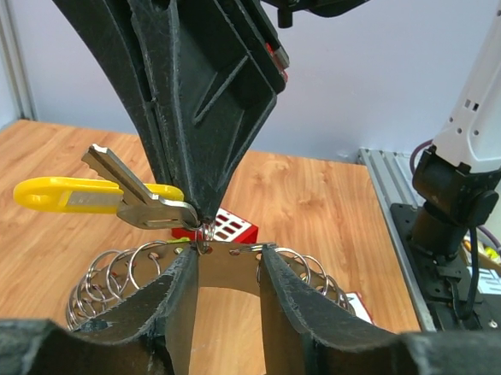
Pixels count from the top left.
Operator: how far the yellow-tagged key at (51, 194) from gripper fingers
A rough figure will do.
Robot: 3 in.
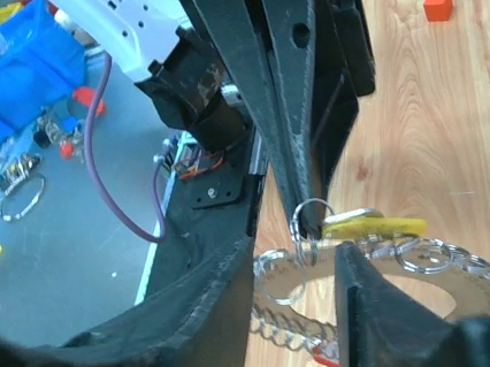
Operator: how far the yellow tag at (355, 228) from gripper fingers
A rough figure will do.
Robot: 2 in.
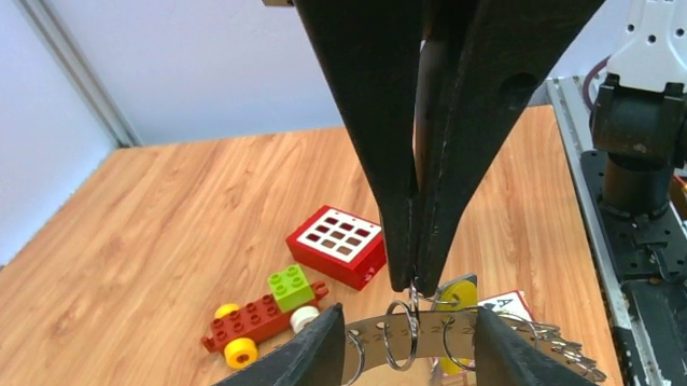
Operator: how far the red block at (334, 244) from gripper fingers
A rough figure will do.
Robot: 13 in.
